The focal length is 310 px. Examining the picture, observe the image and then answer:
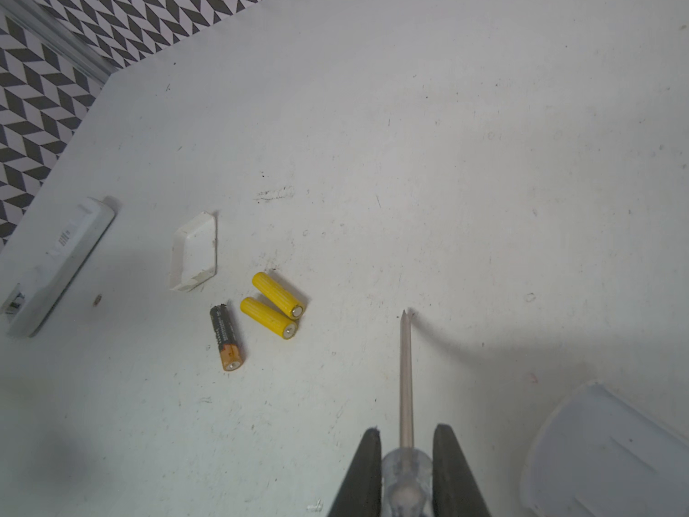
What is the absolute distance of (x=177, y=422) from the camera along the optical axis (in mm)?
208

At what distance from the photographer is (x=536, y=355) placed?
0.110 m

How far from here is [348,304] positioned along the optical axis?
172 millimetres

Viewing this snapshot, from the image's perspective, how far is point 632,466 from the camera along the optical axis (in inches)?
3.13

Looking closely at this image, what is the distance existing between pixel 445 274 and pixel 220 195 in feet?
0.743

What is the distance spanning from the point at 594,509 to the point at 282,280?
0.183m

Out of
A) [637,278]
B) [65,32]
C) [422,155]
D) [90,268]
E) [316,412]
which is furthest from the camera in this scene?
[65,32]

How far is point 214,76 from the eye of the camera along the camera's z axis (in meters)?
0.425

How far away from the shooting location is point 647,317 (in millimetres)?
94

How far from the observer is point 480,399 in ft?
0.379

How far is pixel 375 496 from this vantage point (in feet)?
0.233

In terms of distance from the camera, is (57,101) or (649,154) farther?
(57,101)

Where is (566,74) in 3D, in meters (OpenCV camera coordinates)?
(0.121, -0.095, 0.152)

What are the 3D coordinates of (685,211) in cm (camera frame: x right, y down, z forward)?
(13.4, -1.8, 9.9)

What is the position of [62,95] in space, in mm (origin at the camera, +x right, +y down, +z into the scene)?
(-497, -273, 671)

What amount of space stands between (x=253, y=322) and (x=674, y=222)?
0.221 m

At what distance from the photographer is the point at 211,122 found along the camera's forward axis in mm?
374

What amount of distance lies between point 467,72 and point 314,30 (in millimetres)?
210

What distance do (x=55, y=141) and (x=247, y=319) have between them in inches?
26.49

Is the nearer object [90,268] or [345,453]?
[345,453]

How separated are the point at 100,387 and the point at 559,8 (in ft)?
1.350

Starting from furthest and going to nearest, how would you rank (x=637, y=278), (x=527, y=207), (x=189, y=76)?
(x=189, y=76), (x=527, y=207), (x=637, y=278)

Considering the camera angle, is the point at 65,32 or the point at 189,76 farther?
the point at 65,32
